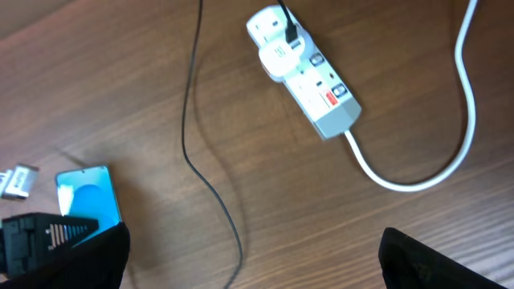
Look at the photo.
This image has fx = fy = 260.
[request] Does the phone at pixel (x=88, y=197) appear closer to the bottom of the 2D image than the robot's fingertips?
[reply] No
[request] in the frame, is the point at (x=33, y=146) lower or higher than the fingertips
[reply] Higher
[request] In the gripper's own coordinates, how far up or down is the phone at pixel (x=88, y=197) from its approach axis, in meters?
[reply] Down 0.172 meters
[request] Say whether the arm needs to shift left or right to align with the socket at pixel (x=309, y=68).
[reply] Right
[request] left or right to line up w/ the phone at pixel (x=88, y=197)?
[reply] Left
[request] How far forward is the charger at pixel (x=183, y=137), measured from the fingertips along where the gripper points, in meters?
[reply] 0.298 meters
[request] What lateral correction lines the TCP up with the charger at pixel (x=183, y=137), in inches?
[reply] Left 4.4 inches
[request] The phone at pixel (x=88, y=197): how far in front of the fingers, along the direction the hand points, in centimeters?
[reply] 25.8 centimeters
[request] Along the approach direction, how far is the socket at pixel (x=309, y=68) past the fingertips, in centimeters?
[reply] 30.3 centimeters
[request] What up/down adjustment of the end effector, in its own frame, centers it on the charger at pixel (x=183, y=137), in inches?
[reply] Down 3.5 inches
